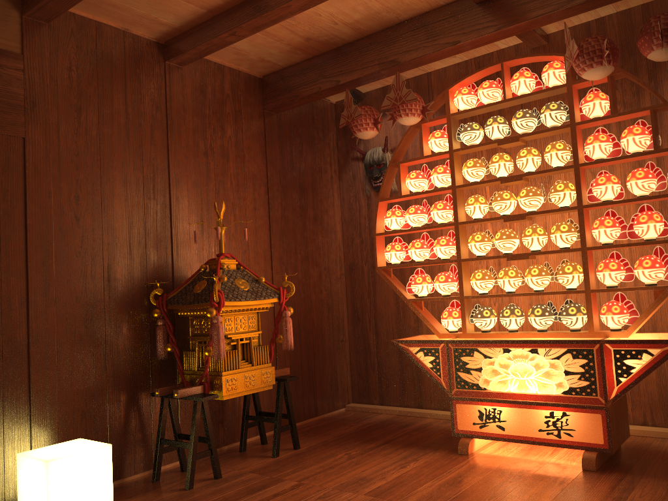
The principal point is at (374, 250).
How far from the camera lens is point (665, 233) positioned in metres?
2.91

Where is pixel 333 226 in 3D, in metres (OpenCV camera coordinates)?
(-0.33, -0.20, 4.70)

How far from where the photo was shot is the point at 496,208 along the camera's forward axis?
3.30 meters

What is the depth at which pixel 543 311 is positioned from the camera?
123 inches

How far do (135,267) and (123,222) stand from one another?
260mm

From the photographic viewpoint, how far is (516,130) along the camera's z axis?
326cm

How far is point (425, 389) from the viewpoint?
14.0ft

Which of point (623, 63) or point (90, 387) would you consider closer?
point (90, 387)

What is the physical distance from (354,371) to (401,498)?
2.13 metres

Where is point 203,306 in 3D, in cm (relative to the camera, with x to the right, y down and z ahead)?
(-91, 30, 307)

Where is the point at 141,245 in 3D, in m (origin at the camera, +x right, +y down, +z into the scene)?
(-1.33, -0.03, 3.30)

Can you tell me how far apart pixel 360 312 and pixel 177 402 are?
1686 mm

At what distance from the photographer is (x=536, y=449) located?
3.18 m

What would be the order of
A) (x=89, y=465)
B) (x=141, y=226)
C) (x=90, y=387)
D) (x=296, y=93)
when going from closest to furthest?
(x=89, y=465)
(x=90, y=387)
(x=141, y=226)
(x=296, y=93)

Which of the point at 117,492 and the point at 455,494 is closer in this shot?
the point at 455,494

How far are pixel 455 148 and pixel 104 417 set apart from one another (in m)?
2.47

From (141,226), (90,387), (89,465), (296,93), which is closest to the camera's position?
(89,465)

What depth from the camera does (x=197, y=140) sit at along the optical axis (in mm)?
3679

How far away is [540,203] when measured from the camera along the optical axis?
3202mm

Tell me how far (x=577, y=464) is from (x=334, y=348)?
2.16m

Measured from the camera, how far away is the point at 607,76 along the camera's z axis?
2952 mm

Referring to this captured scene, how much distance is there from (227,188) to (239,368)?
1.27 m

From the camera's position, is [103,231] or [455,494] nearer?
[455,494]
